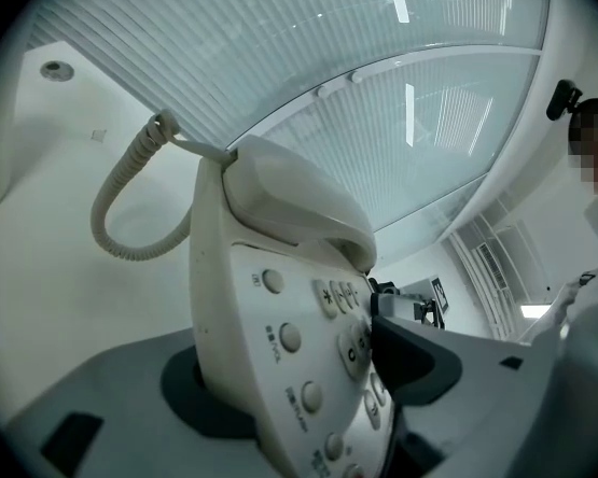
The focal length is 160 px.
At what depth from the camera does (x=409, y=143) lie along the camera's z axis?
536 mm

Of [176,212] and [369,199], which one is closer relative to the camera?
[176,212]

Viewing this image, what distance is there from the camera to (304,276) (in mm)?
105

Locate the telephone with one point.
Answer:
(284, 325)

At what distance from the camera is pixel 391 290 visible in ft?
0.745

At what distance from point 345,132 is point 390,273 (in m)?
3.091

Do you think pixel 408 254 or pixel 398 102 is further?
pixel 408 254

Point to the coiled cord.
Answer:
(100, 212)

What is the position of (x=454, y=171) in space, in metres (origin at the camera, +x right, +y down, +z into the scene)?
(1.027, -0.470, 0.762)

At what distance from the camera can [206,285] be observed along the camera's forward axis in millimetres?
70

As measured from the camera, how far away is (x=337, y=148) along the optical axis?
50.9 cm

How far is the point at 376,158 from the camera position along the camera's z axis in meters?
0.586

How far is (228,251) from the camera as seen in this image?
0.251 feet

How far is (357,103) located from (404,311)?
1.766 feet

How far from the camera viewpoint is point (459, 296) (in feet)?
7.499

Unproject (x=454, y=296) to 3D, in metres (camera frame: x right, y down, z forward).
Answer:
(3.138, 1.183, 2.330)

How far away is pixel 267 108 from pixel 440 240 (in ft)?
12.617

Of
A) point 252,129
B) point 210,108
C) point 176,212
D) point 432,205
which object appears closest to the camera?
point 176,212

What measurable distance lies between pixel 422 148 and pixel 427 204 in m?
0.697
